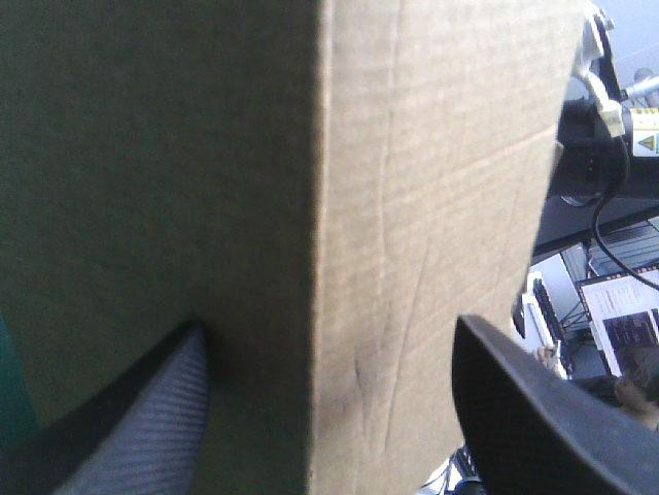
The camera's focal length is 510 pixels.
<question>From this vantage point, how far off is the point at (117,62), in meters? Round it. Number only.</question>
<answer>0.11</answer>
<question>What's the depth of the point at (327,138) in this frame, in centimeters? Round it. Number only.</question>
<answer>9</answer>
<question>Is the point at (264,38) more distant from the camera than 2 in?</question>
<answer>Yes.</answer>
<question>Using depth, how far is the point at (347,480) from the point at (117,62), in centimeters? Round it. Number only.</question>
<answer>12</answer>
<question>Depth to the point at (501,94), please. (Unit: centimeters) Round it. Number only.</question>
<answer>14</answer>
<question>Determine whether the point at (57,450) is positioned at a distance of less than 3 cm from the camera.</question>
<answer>No.</answer>
